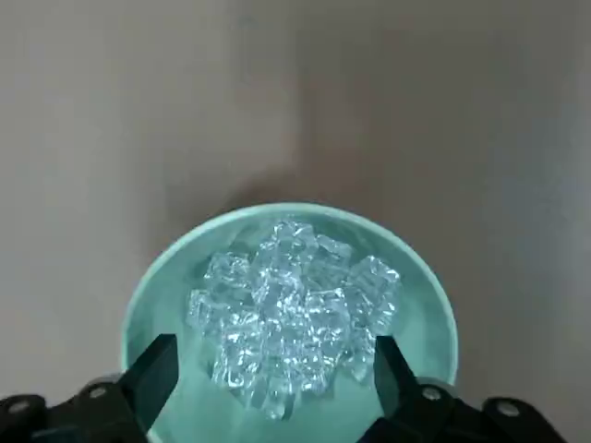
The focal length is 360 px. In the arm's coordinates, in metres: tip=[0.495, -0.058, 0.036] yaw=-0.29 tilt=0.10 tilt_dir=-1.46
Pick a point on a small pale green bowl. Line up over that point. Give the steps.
Small pale green bowl: at (152, 286)
Going straight down, the gripper lands at: (279, 324)
Error right in the picture ≈ -0.048 m
Error up in the picture ≈ 0.031 m
Picture right, in the arm's axes = (cos(yaw), sin(yaw)) = (cos(-0.29), sin(-0.29)) = (0.958, -0.286)
Picture up, in the arm's axes = (-sin(yaw), cos(yaw)) = (0.286, 0.958)
Move = error right × picture right + error up × picture up = -0.048 × (0.958, -0.286) + 0.031 × (0.286, 0.958) = (-0.037, 0.043) m
Goal = tip + move = (0.495, -0.058) + (-0.037, 0.043) = (0.458, -0.015) m
Distance to move = √((-0.037)² + 0.043²) = 0.057 m
Lined up already (within 0.02 m)? 0.057 ≥ 0.02, so no
